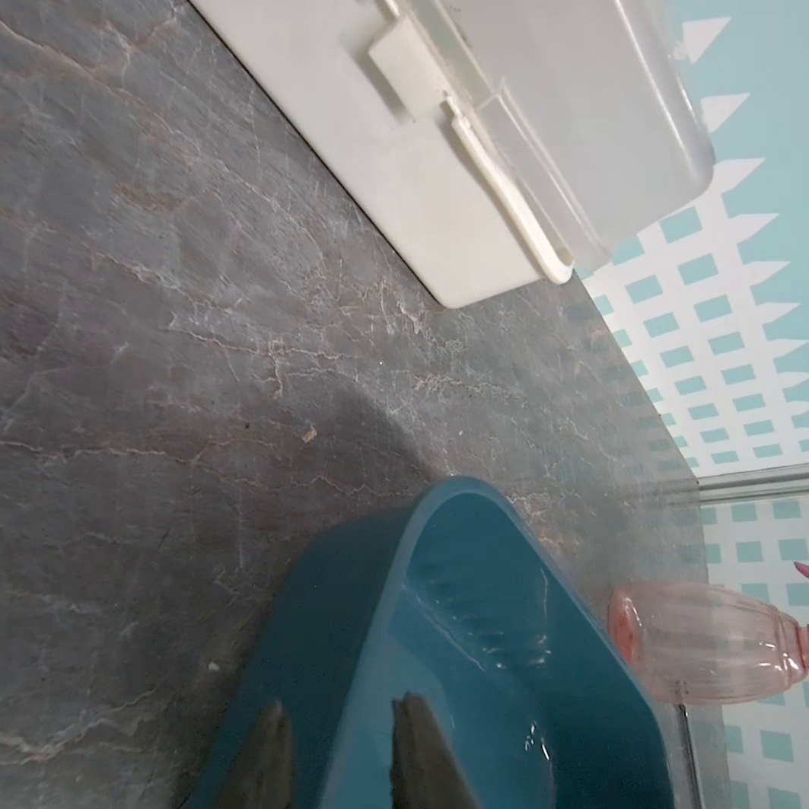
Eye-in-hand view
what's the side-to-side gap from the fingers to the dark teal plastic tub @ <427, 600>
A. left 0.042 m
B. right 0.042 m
B
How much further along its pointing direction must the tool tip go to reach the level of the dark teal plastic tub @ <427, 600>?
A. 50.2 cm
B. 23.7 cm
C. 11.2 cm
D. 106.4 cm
C
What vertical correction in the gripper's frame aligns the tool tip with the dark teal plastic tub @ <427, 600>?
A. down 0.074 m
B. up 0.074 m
A
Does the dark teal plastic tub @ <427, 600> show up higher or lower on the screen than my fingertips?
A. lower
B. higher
B
